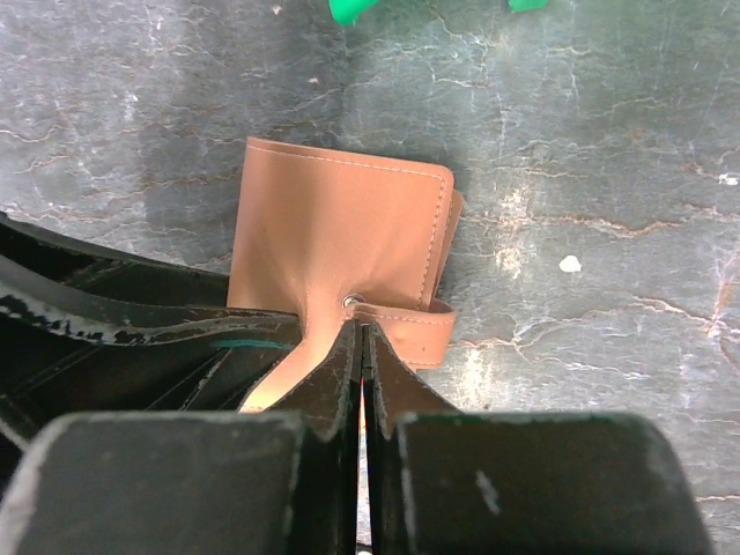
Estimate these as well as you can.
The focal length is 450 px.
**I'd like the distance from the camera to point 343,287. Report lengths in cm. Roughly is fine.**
Around 16 centimetres

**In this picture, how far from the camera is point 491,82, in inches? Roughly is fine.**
Around 6 inches

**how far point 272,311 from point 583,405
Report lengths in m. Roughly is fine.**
Around 0.13 metres

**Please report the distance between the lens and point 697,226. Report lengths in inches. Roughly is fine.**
Around 6 inches

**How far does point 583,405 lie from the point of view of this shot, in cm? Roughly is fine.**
Around 18 centimetres

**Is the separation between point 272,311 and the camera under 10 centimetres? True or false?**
False

